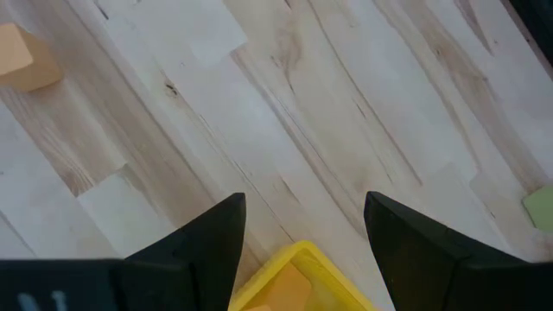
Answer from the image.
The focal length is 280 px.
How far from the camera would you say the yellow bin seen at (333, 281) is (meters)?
0.17 meters
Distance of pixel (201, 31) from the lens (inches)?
9 inches
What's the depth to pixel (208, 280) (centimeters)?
7 centimeters
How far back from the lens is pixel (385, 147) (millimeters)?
233 millimeters
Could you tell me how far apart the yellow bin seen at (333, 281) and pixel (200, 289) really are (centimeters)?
13 centimeters
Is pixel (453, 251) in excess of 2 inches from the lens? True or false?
True
